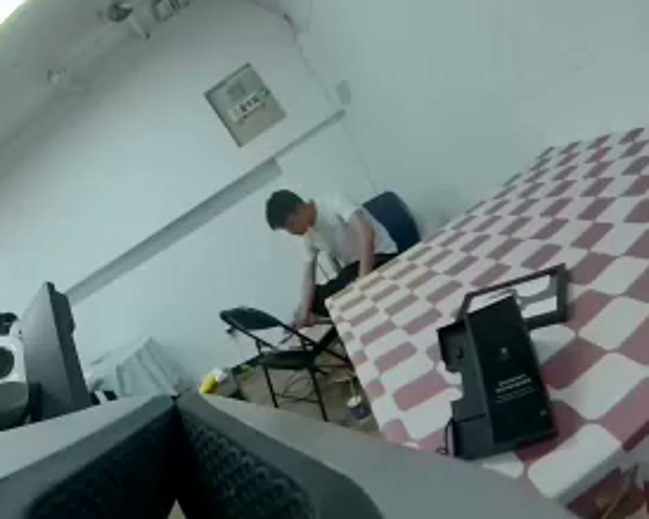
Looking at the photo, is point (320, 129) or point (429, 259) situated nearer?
point (429, 259)

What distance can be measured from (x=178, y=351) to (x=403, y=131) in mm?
2447

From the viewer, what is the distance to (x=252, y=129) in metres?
2.704

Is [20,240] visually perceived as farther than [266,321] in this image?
Yes

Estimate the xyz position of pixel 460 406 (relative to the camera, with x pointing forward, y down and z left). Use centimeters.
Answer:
(46.3, 18.0, -17.6)

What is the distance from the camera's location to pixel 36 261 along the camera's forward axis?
8.337ft

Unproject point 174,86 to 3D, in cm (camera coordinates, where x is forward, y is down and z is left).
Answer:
(254.9, -143.7, 115.3)

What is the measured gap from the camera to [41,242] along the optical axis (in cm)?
252.8

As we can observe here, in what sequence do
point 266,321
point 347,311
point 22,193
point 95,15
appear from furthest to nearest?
point 22,193
point 95,15
point 266,321
point 347,311

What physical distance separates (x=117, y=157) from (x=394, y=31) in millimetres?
2290

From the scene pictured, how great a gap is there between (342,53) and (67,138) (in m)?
2.394

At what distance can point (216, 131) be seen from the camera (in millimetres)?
2661

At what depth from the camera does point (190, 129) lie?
2625 mm

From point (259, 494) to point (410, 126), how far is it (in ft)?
7.731

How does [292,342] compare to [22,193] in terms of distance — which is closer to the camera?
[292,342]

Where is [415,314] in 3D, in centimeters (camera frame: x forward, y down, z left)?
(84.1, 11.9, -20.3)

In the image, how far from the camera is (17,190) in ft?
7.915

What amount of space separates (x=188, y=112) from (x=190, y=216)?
87.2 cm

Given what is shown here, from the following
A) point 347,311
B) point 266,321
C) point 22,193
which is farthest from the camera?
point 22,193

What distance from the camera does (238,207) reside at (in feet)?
9.181

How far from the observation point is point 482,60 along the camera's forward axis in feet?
4.242

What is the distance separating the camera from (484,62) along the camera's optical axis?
1.295 m

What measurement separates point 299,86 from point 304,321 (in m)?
1.802
